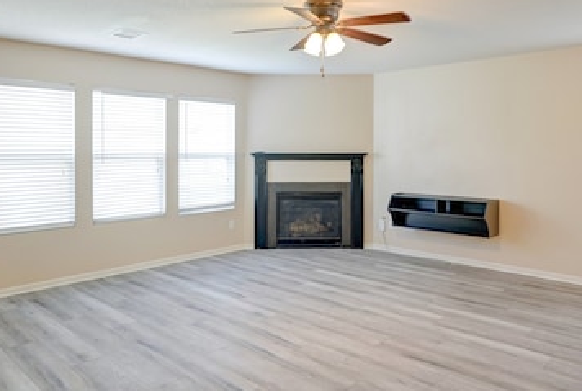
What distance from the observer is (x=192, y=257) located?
6225 mm

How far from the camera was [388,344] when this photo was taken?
139 inches

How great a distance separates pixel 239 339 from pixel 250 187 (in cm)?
340

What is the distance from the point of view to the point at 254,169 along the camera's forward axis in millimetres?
6749

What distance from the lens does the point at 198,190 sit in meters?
6.33

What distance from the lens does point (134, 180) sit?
5.66 meters

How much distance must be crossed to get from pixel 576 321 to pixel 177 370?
3240mm

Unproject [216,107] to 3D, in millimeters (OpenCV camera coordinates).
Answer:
(-1040, -1254, 6379)

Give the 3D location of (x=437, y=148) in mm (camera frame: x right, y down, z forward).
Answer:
(1937, -647, 6066)

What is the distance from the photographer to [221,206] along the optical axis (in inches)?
260

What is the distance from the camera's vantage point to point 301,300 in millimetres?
4533

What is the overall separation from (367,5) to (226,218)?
4.03 metres

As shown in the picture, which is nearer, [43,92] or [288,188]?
[43,92]

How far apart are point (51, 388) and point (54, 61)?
341 centimetres

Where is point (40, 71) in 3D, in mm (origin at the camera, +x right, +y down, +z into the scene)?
(-2634, -1317, 4764)

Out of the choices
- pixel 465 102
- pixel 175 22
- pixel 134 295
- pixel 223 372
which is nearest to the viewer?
pixel 223 372

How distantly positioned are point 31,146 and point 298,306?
3.19 m

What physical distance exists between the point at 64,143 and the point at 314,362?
3.60 meters

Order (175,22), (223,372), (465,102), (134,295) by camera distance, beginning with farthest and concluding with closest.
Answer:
1. (465,102)
2. (134,295)
3. (175,22)
4. (223,372)

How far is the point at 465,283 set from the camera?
508 centimetres

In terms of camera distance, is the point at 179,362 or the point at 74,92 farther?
the point at 74,92

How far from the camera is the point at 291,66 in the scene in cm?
586

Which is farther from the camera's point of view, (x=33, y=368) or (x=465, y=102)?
(x=465, y=102)
